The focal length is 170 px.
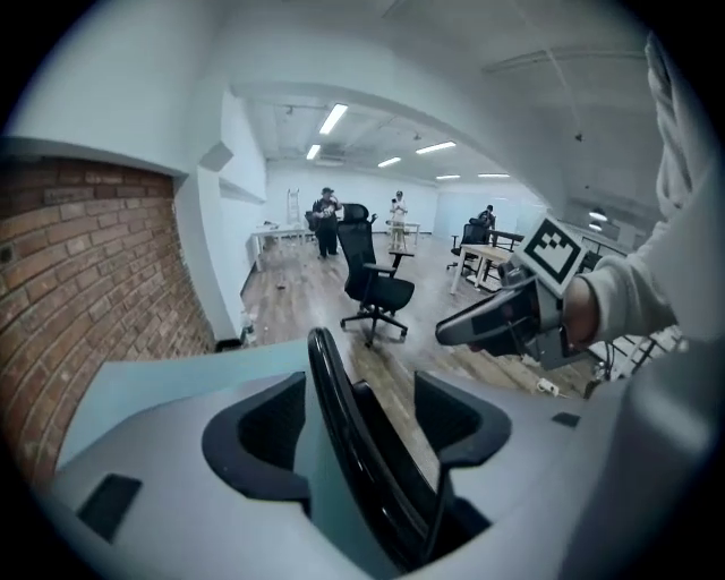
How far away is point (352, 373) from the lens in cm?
123.3

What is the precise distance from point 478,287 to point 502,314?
3276mm

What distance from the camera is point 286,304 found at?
209.8 centimetres

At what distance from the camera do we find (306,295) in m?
2.338

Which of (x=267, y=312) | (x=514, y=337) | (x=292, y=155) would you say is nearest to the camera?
(x=514, y=337)

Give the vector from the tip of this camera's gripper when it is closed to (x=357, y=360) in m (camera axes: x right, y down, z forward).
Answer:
(-0.046, 0.540, 1.239)

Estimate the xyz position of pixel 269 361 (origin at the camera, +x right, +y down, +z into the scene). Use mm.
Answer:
(-236, 185, 384)

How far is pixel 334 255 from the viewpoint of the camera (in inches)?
168.44

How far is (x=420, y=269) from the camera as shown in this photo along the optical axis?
3.539 meters

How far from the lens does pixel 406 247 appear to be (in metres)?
5.158

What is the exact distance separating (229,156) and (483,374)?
2.791m

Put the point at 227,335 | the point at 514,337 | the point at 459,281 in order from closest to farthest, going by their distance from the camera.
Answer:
the point at 514,337 → the point at 227,335 → the point at 459,281

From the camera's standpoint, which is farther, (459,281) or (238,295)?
(459,281)

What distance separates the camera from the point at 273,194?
560.6 cm

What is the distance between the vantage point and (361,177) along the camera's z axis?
569.6cm

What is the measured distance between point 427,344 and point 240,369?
1.544 metres

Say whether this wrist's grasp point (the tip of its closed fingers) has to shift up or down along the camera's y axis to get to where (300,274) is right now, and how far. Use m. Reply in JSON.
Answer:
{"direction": "up", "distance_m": 0.318}

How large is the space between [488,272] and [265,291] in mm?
4016

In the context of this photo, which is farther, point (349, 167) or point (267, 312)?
point (349, 167)

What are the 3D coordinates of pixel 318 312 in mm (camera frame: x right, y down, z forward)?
(-508, 272, 1972)

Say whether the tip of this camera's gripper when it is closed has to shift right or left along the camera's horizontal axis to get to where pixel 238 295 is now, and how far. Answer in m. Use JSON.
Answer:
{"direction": "left", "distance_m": 1.233}

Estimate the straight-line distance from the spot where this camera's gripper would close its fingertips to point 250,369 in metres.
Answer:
0.402

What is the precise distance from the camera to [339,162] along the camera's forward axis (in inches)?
210.49

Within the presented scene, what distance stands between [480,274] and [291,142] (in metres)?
6.192

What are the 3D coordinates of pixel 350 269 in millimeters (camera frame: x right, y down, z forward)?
(-96, -170, 1432)

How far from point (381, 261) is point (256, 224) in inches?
131.83

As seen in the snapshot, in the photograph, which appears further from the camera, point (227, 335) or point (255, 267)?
point (255, 267)
